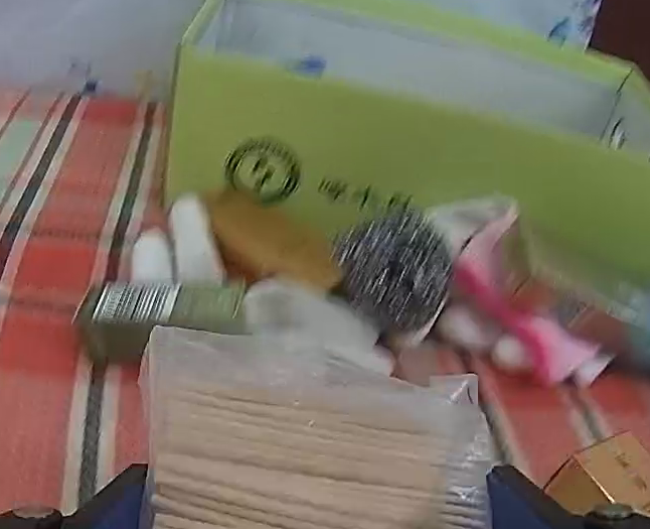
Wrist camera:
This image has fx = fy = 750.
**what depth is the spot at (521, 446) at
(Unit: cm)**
28.7

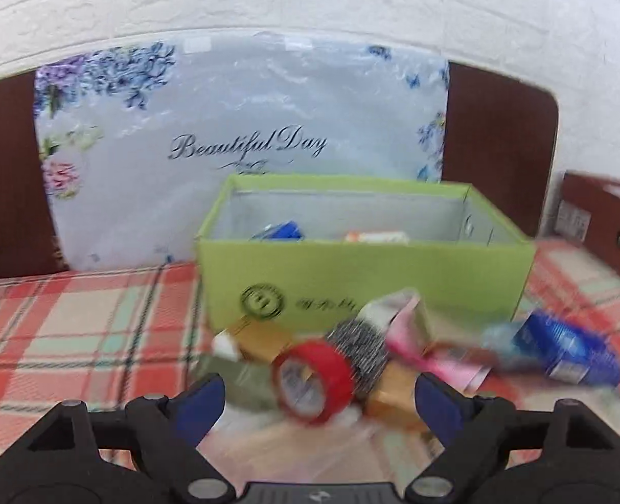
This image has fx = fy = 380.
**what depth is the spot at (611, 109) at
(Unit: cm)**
50.5

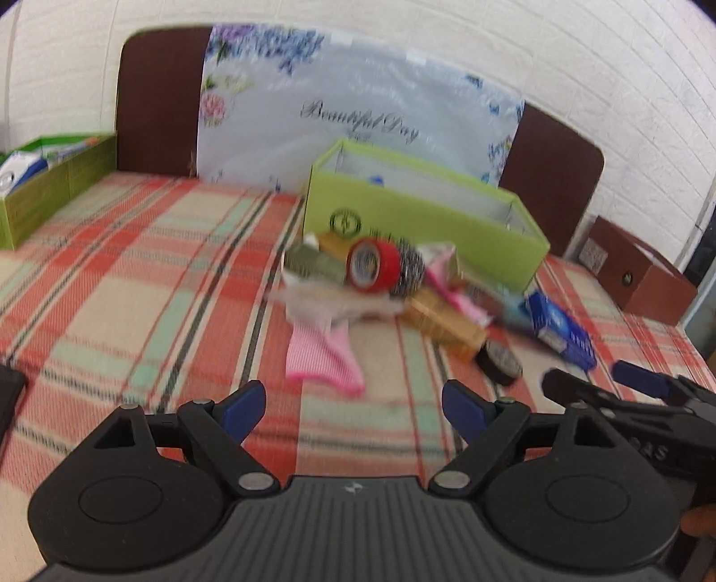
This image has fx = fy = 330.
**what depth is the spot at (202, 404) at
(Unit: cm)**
9.6

